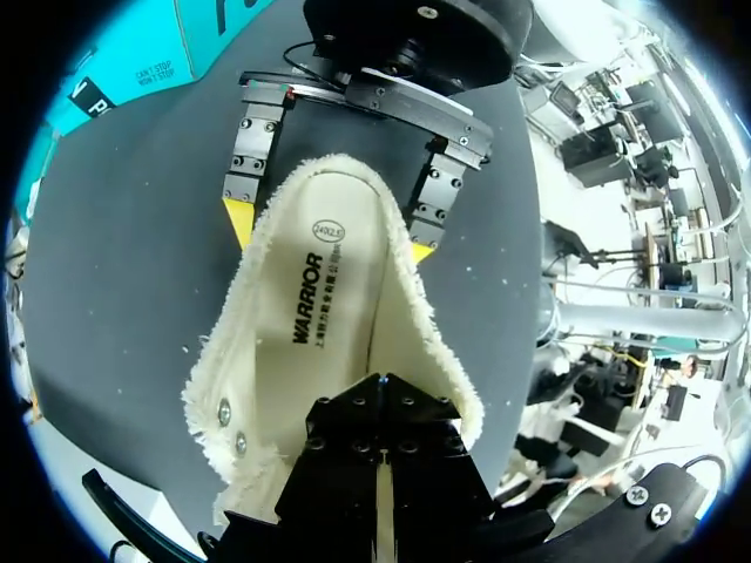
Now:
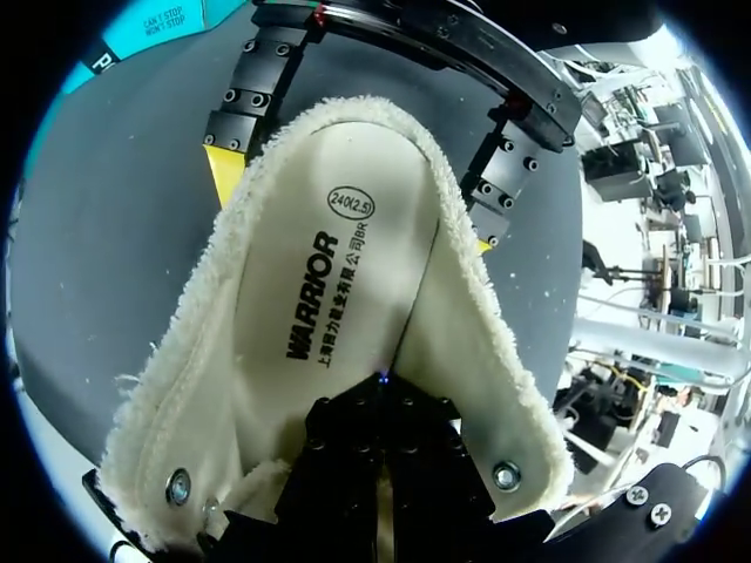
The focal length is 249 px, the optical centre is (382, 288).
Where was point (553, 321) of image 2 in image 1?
[517, 304]
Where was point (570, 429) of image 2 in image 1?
[577, 415]
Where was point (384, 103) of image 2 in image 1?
[344, 158]
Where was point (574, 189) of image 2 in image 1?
[529, 184]
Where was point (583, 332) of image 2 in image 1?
[572, 317]
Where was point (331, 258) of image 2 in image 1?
[318, 270]
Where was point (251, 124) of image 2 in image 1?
[256, 182]
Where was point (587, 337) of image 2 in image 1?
[576, 321]
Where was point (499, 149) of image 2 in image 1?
[429, 177]
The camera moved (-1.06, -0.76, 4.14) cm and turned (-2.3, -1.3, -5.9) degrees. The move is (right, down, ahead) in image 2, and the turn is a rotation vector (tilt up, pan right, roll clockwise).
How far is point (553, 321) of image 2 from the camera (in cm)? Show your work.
Same point in image 1: (517, 304)
Lens distortion: too large to triangulate
Estimated depth ≈ 17.4 cm
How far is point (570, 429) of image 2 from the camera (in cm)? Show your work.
Same point in image 1: (577, 415)
Lens distortion: too large to triangulate
Estimated depth ≈ 121.7 cm
